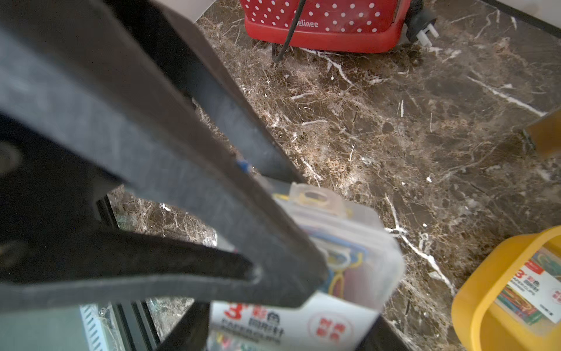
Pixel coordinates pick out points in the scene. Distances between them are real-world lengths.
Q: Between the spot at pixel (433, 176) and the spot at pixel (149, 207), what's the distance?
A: 48.1 centimetres.
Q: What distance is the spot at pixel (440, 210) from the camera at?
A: 25.2 centimetres.
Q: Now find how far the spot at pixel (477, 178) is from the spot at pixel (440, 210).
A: 5.9 centimetres.
